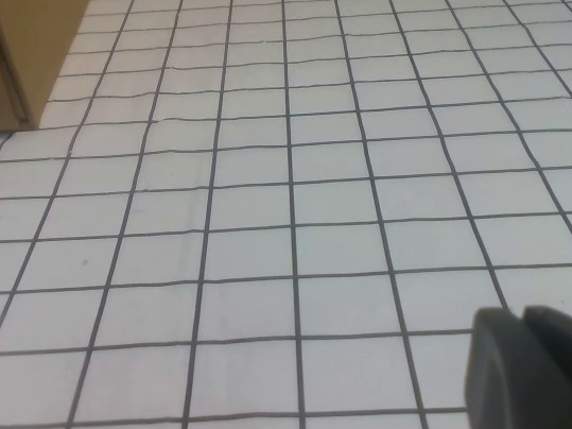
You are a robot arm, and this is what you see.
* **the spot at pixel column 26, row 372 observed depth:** 287mm
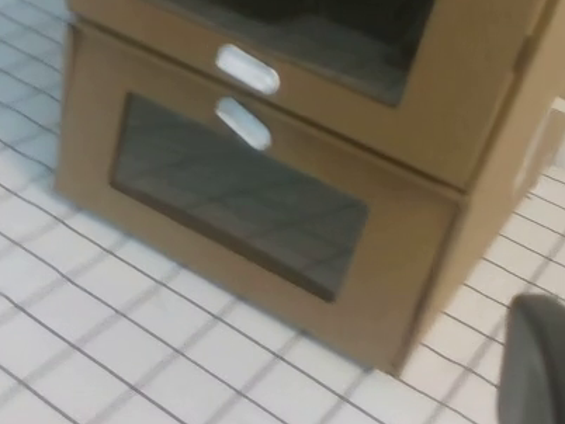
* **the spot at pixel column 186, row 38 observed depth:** 489mm
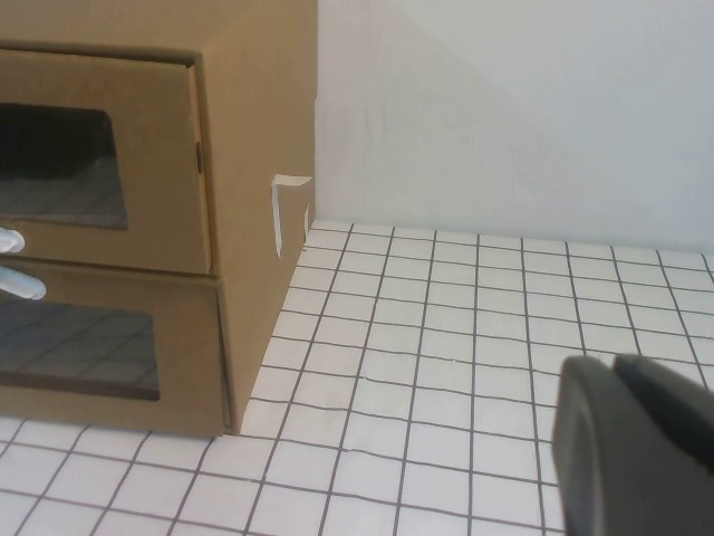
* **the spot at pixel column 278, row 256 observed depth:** 606mm
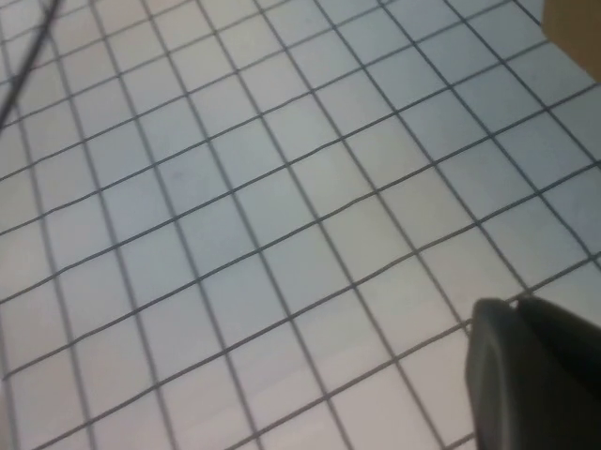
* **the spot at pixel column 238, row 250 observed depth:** 360mm
